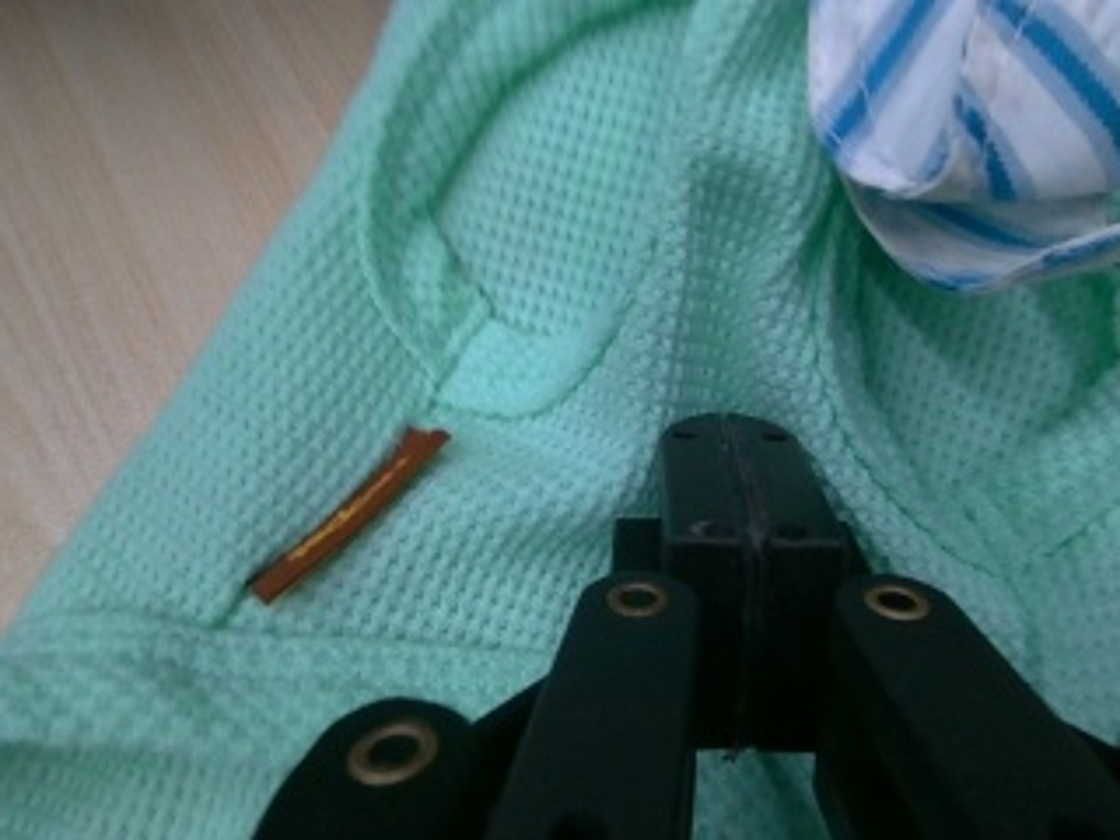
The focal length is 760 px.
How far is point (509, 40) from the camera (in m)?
0.130
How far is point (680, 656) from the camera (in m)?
0.063
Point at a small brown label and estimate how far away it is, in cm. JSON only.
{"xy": [344, 512], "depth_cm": 9.9}
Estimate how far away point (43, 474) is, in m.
0.127
